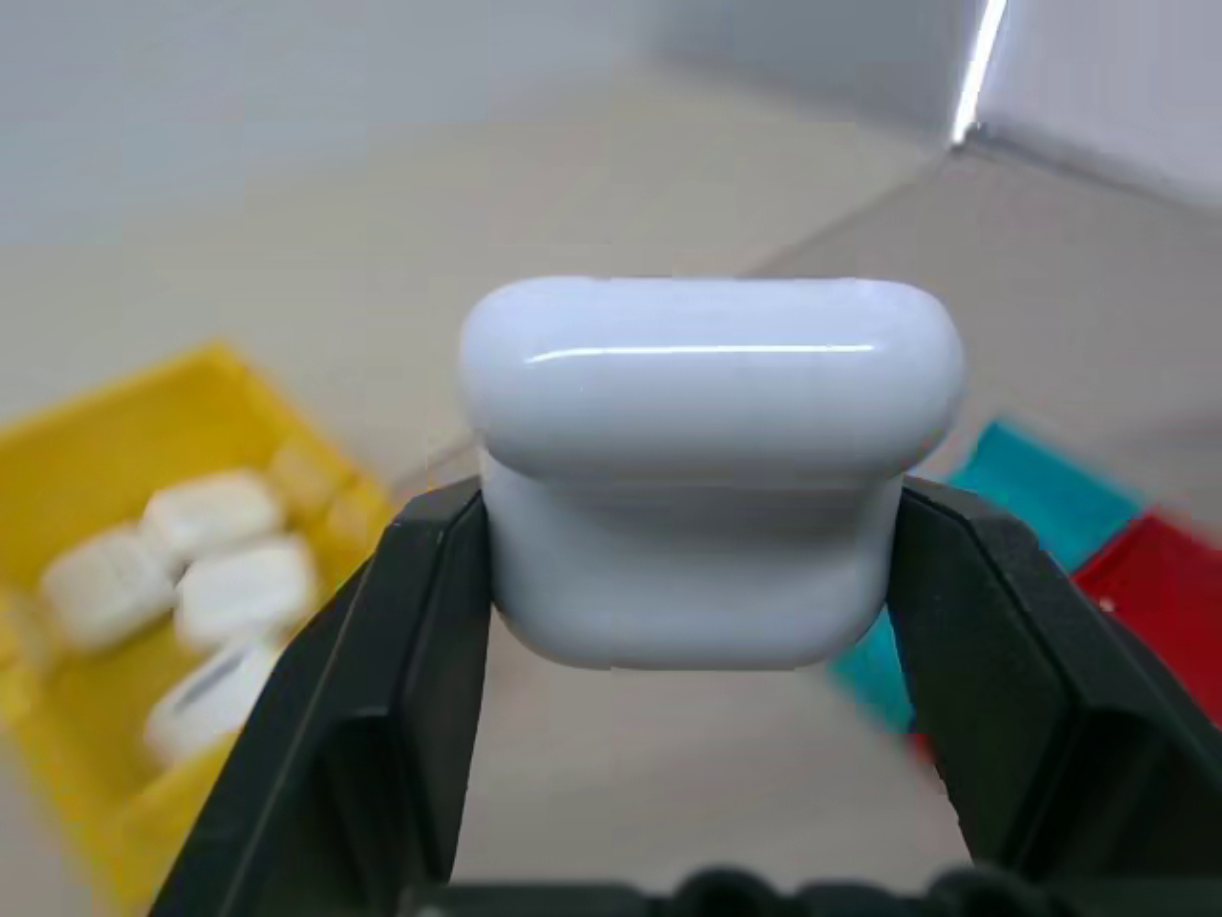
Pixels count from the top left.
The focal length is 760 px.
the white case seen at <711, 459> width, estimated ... 4.5 cm
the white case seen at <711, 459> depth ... 7.4 cm
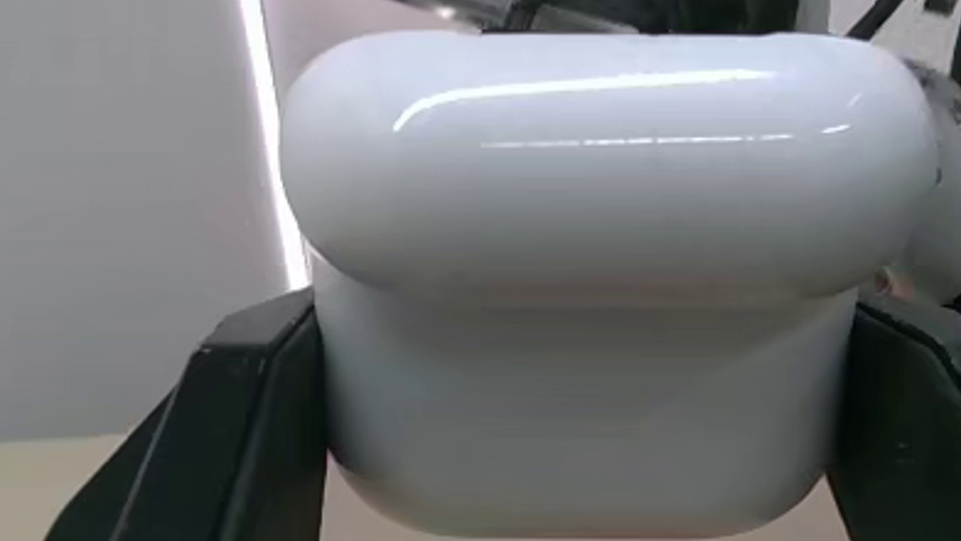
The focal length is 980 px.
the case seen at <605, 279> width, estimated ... 4.4 cm
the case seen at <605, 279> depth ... 7.4 cm
